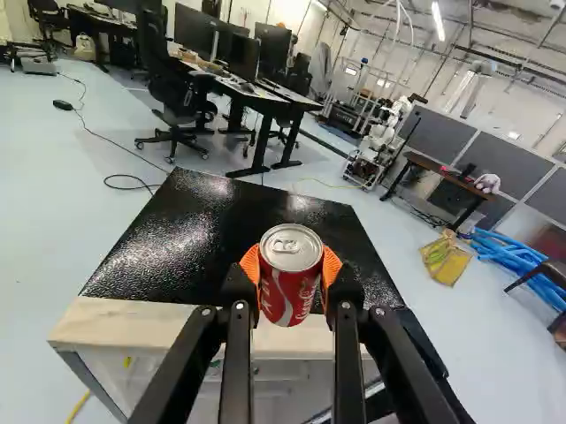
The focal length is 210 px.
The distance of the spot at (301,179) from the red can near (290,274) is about 251 centimetres.
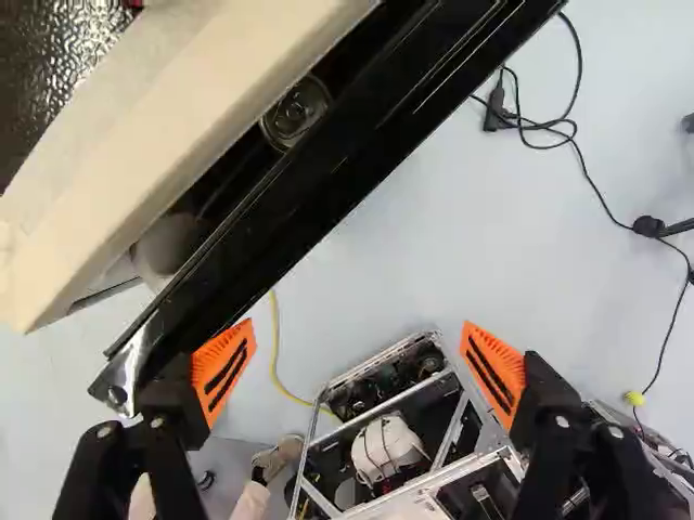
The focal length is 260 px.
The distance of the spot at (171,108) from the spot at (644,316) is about 159 centimetres.
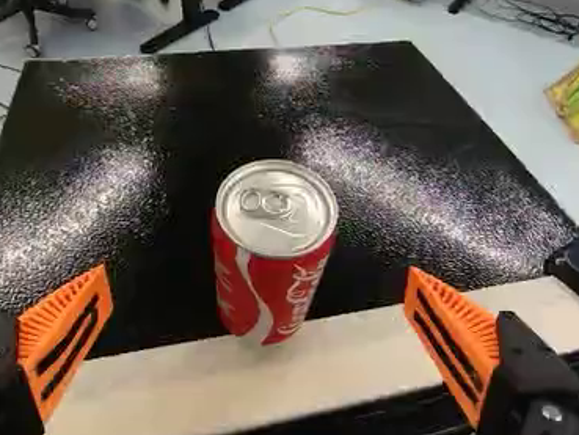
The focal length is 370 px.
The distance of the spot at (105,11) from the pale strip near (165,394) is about 249 centimetres.
